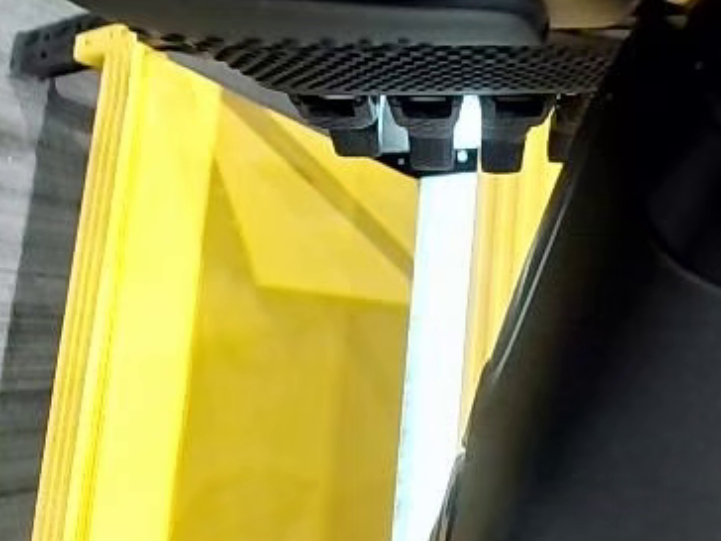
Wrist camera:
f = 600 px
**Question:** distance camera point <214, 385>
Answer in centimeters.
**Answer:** 62.1 cm

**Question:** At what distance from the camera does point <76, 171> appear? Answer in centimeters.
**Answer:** 69.4 cm

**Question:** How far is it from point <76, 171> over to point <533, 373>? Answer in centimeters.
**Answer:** 71.0 cm

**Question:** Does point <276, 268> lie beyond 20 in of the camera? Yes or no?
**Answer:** yes

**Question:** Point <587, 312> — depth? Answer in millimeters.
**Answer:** 60 mm

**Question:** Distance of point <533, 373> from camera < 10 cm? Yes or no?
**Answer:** yes

